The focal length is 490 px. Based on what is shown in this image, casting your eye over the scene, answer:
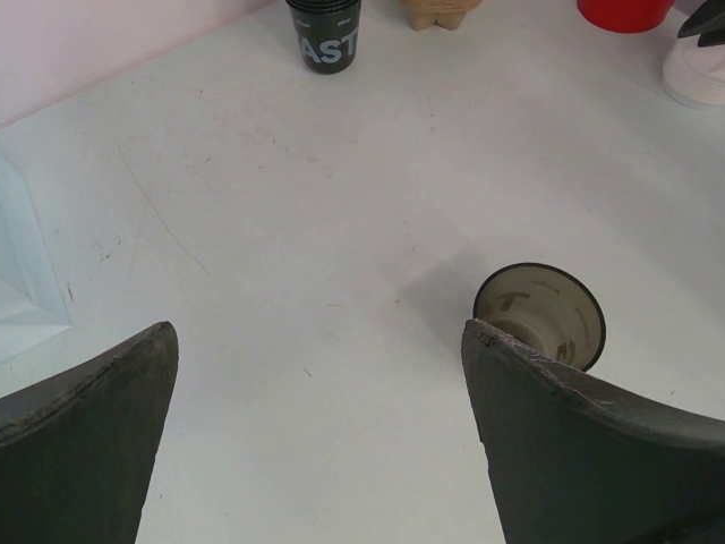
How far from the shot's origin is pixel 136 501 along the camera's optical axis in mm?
113

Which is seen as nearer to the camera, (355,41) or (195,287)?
(195,287)

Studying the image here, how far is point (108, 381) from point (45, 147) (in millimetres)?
573

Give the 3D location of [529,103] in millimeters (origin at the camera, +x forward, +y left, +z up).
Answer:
(566, -188, 190)

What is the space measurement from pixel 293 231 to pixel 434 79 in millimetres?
261

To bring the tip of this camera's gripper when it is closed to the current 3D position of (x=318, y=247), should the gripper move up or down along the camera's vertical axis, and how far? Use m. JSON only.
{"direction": "up", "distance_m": 0.042}

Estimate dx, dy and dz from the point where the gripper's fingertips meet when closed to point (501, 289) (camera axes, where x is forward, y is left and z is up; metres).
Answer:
(0.230, -0.118, 0.005)

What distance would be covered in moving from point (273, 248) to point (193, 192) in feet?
0.386

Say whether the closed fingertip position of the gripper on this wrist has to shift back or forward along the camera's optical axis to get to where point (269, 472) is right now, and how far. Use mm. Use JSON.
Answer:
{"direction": "forward", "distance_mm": 236}

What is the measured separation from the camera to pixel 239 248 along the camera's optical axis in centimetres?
47.9

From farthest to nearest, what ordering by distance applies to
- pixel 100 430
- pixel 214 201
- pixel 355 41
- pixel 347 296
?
pixel 355 41
pixel 214 201
pixel 347 296
pixel 100 430

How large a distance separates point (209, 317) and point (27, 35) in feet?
1.271

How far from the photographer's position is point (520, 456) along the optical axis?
0.108m

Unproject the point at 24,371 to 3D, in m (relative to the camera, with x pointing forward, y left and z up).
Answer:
(0.420, 0.310, -0.091)

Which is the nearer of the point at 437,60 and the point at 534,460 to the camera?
the point at 534,460

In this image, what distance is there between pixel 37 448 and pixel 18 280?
390 millimetres

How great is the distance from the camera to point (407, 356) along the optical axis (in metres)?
0.430

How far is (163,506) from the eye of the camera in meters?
0.371

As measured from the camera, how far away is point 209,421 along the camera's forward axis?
1.320 ft

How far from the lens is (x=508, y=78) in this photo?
585mm

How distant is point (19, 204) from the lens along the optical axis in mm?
473

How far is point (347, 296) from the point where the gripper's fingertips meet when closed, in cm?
30.7

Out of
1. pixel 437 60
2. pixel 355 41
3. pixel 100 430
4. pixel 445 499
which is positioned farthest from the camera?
pixel 437 60

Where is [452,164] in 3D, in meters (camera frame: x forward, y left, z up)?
(0.526, -0.094, 0.113)

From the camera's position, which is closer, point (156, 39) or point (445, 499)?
point (445, 499)

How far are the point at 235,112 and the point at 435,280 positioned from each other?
310 millimetres

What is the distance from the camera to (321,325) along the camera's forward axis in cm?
44.3
